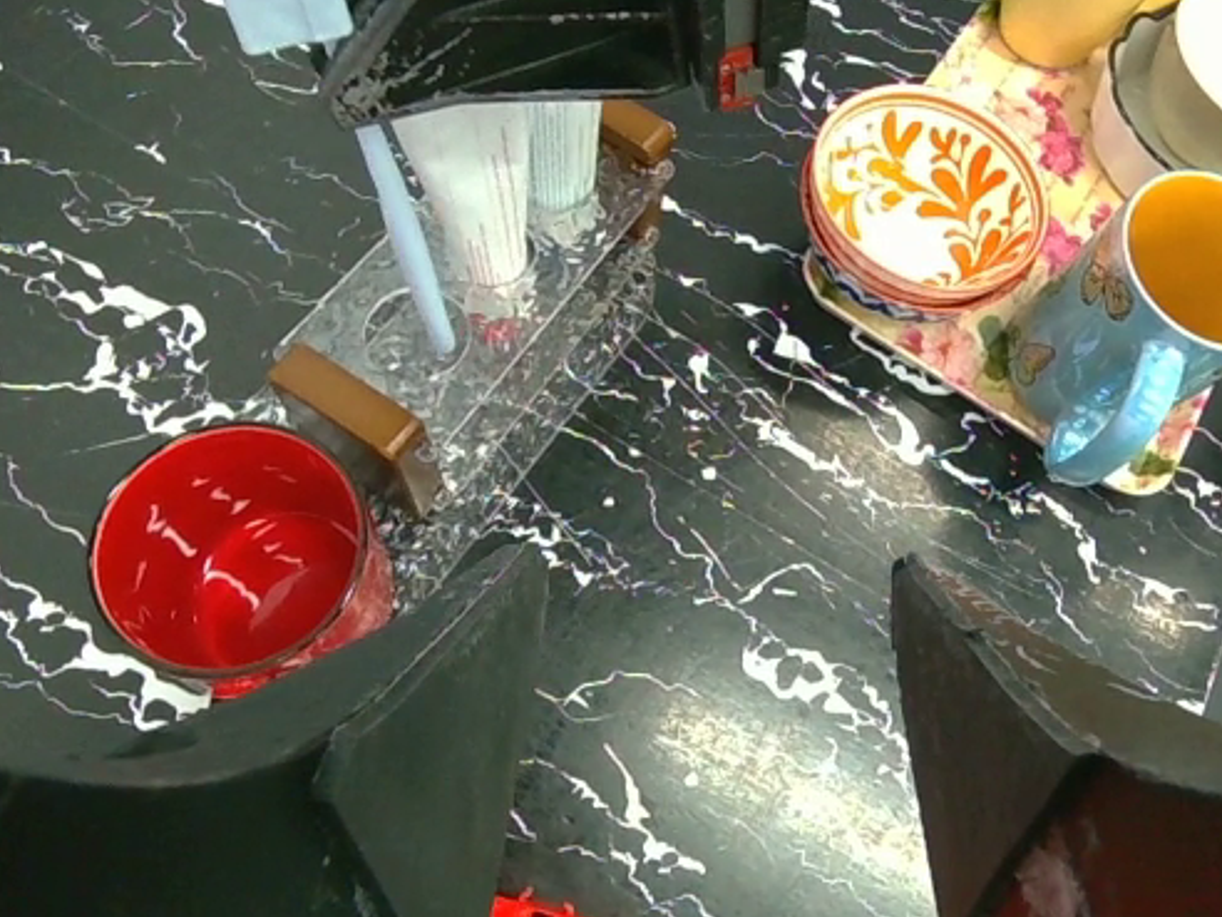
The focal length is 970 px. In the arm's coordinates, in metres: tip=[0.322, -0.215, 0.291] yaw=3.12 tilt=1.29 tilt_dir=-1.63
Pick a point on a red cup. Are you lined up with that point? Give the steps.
Red cup: pixel (239, 562)
Going straight down, the gripper lands at: (617, 765)
Offset right in the picture ≈ -0.159 m
Offset up in the picture ≈ 0.073 m
Picture right, in the arm's axes = (cos(yaw), sin(yaw)) = (cos(3.12), sin(3.12)) = (-1.000, 0.022)
Picture up, in the arm's axes = (-sin(yaw), cos(yaw)) = (-0.022, -1.000)
Move = offset right * picture right + offset up * picture up = -0.159 * (-1.000, 0.022) + 0.073 * (-0.022, -1.000) = (0.157, -0.076) m
Goal = tip + move = (0.322, -0.215) + (0.157, -0.076) = (0.479, -0.291) m
Distance to move = sqrt(0.157^2 + (-0.076)^2) = 0.174 m
Lined up (within 0.02 m)? 0.174 >= 0.02, so no
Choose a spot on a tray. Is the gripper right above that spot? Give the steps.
Tray: pixel (962, 351)
Going straight down, the gripper lands at: (617, 765)
Offset right in the picture ≈ 0.165 m
Offset up in the picture ≈ 0.207 m
Picture right, in the arm's axes = (cos(yaw), sin(yaw)) = (cos(3.12), sin(3.12)) = (-1.000, 0.022)
Picture up, in the arm's axes = (-sin(yaw), cos(yaw)) = (-0.022, -1.000)
Move = offset right * picture right + offset up * picture up = 0.165 * (-1.000, 0.022) + 0.207 * (-0.022, -1.000) = (-0.170, -0.203) m
Goal = tip + move = (0.322, -0.215) + (-0.170, -0.203) = (0.152, -0.418) m
Distance to move = sqrt((-0.170)^2 + (-0.203)^2) = 0.265 m
Lined up (within 0.02 m)? 0.265 >= 0.02, so no
